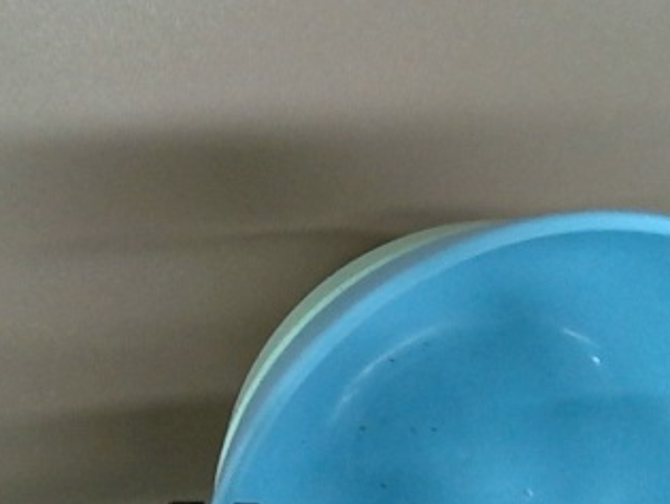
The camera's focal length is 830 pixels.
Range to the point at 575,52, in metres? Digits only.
0.221

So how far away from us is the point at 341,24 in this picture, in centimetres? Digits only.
20.5

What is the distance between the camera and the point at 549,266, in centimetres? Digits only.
17.1

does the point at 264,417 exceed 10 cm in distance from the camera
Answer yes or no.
Yes

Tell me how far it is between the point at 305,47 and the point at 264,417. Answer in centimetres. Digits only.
10.3

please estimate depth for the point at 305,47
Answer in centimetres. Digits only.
20.5

